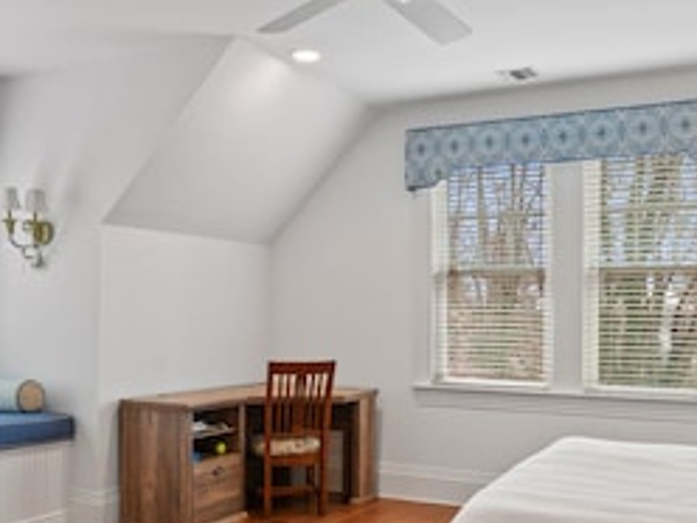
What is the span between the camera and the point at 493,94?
17.9 ft

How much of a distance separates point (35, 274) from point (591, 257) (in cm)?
330

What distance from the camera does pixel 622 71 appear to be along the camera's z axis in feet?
16.4

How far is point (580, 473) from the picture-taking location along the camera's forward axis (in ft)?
9.66

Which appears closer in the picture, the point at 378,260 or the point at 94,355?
the point at 94,355

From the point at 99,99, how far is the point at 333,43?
53.1 inches

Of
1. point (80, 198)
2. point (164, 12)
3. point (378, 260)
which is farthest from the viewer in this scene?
point (378, 260)

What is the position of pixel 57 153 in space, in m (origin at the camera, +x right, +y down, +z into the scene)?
(-1.66, -0.60, 4.92)

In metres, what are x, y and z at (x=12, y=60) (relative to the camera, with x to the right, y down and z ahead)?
(-1.85, -1.08, 4.79)

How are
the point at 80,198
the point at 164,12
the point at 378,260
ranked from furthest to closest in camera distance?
1. the point at 378,260
2. the point at 80,198
3. the point at 164,12

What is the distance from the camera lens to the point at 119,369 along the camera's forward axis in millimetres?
4817

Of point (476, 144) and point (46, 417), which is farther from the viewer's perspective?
point (476, 144)

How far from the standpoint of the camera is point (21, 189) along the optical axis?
16.4 ft

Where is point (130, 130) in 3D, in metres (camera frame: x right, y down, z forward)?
(-1.18, -0.69, 4.67)

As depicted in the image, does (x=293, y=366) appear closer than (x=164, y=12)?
No

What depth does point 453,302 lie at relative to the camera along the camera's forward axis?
18.4 feet

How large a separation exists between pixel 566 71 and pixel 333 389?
7.80 feet

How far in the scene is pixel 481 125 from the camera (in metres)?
5.47

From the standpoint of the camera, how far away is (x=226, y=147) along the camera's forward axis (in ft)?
16.4

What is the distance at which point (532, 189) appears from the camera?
5398 millimetres

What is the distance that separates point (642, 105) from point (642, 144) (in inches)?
9.1

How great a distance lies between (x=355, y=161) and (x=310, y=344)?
51.4 inches

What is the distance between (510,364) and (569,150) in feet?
4.45
